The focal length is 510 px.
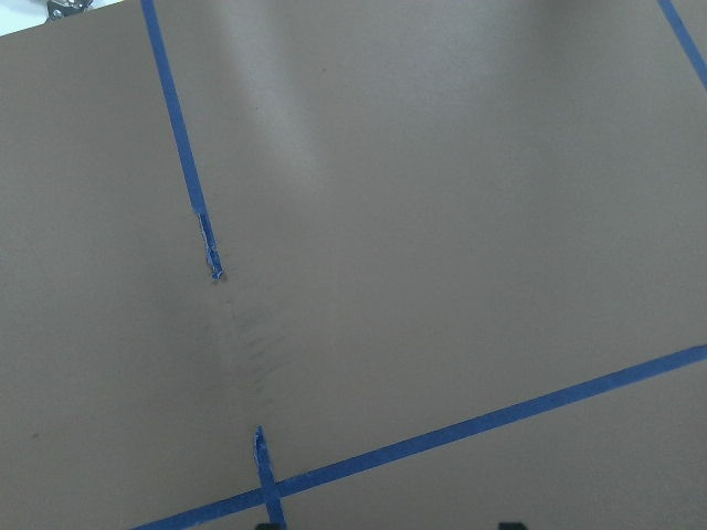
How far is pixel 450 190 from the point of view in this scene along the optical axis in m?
0.379

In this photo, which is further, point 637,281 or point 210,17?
point 210,17

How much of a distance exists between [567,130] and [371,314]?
203mm

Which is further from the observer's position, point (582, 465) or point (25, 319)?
point (25, 319)

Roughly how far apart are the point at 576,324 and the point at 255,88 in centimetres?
29.7

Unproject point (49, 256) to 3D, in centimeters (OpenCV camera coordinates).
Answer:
(-22.4, -0.8, 37.8)

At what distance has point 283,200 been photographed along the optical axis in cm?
38.2

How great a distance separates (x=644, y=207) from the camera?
0.371m

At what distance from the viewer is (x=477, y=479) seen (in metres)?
0.332

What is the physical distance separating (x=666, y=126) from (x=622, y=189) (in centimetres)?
6.4

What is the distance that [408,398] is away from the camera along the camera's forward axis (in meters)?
0.345

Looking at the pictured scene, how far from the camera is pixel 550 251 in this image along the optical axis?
0.366 metres

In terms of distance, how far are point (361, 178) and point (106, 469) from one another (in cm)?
26.7

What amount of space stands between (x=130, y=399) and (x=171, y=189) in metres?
0.154

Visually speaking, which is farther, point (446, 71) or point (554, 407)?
point (446, 71)

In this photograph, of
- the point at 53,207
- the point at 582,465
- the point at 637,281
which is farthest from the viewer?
the point at 53,207

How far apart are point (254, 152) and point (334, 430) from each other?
211 mm

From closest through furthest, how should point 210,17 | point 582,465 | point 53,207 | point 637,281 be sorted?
point 582,465
point 637,281
point 53,207
point 210,17

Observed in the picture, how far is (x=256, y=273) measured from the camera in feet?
1.212

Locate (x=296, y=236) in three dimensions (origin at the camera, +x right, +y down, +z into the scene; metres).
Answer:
(-0.042, -0.023, 0.375)

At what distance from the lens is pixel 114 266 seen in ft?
1.228

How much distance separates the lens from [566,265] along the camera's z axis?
363 millimetres

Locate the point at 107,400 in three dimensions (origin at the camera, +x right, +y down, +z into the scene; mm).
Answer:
(-169, 91, 352)
